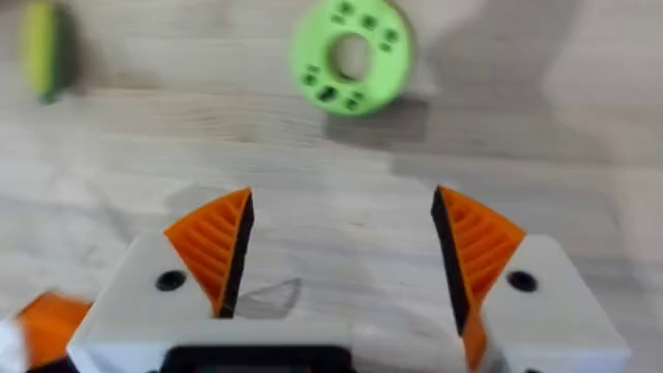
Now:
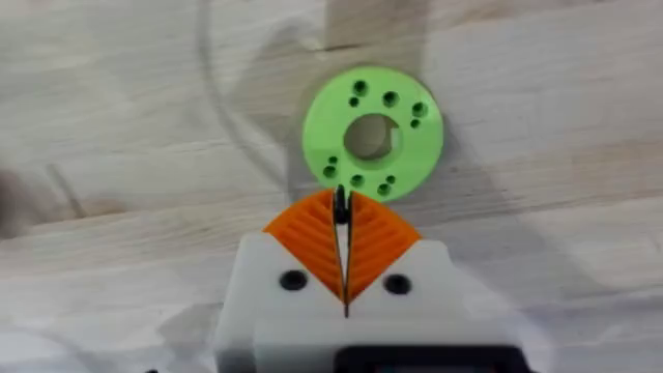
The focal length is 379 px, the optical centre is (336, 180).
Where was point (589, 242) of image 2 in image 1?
[545, 210]
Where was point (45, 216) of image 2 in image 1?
[104, 81]
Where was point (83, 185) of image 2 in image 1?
[133, 61]
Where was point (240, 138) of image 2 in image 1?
[251, 42]
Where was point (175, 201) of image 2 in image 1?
[195, 88]
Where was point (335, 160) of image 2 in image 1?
[316, 69]
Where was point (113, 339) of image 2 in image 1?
[133, 200]
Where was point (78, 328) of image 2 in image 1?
[110, 183]
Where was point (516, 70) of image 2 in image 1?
[489, 19]
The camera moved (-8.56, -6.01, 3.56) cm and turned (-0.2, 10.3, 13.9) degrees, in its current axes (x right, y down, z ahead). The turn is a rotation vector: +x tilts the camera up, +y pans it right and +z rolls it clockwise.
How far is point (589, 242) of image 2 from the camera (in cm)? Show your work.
In image 1: (545, 210)
Lens distortion: small
Corrected for the turn = (545, 210) rotated by (0.2, -10.3, -13.9) degrees = (465, 167)
Parallax in x = 465 - 589 = -124 px
Pixels from centre = 465 - 336 = 129 px
Depth = (focal length * move right - pixels from centre * move ahead) / parallax = (379 * (-8.56) - 129 * 3.56) / (-124) = (-3244.24 - 459.24) / (-124) = -3703.48 / (-124) = 29.9 cm
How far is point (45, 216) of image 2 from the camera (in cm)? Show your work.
In image 1: (104, 81)
Lens distortion: small
Corrected for the turn = (104, 81) rotated by (0.2, -10.3, -13.9) degrees = (-23, 141)
Parallax in y = 141 - 216 = -75 px
Pixels from centre = 141 - 180 = -39 px
Depth = (focal length * move down - pixels from centre * move ahead) / parallax = (379 * (-6.01) - (-39) * 3.56) / (-75) = (-2277.79 - (-138.84)) / (-75) = -2138.95 / (-75) = 28.5 cm
